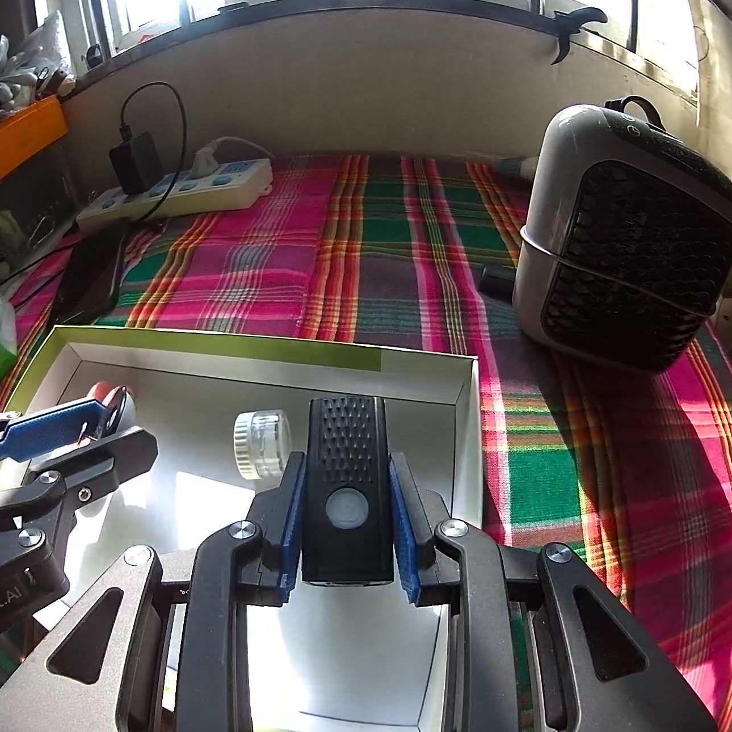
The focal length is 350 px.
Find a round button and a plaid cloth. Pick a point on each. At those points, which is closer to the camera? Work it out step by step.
Round button: pixel (346, 505), depth: about 10.2 cm
Plaid cloth: pixel (571, 466), depth: about 13.4 cm
Depths: 10.2 < 13.4
Answer: round button
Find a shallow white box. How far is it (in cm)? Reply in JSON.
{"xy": [340, 659], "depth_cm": 9.7}
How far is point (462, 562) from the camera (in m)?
0.07
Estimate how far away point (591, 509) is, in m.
0.12
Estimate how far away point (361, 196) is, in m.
0.29
